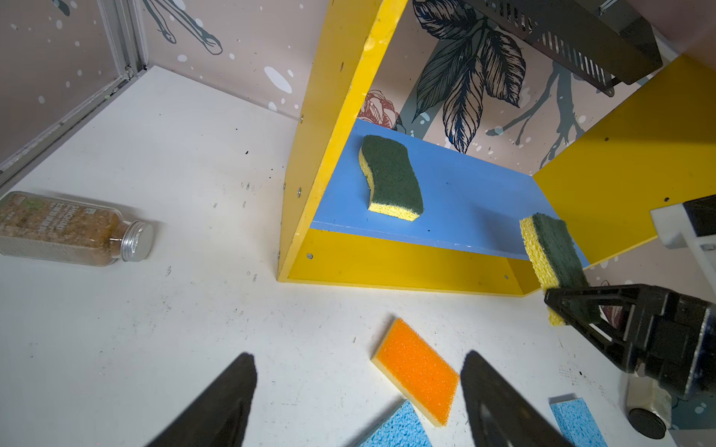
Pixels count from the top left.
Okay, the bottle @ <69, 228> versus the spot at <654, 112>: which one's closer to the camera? the bottle @ <69, 228>
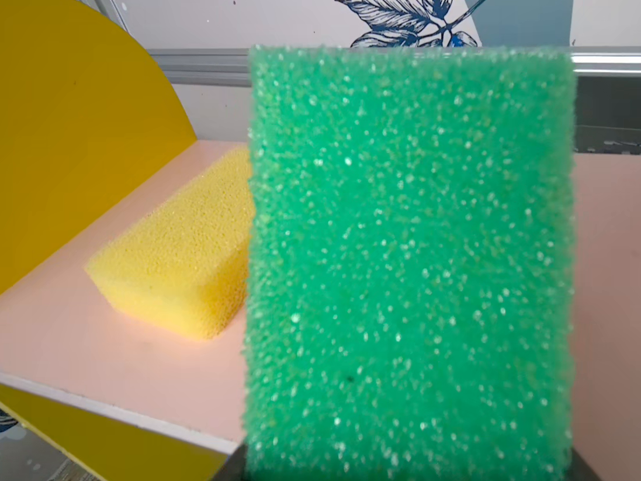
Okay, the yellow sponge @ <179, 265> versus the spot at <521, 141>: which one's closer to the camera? the spot at <521, 141>
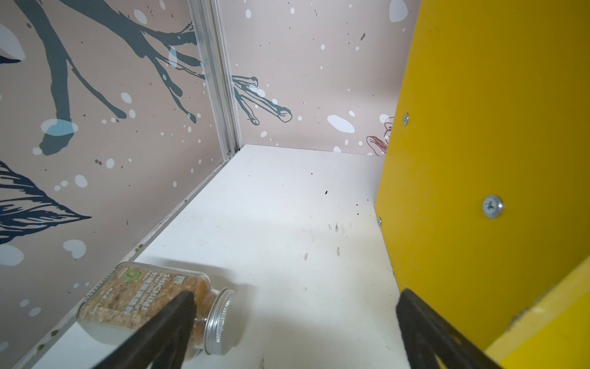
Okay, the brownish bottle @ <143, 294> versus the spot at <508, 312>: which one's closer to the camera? the spot at <508, 312>
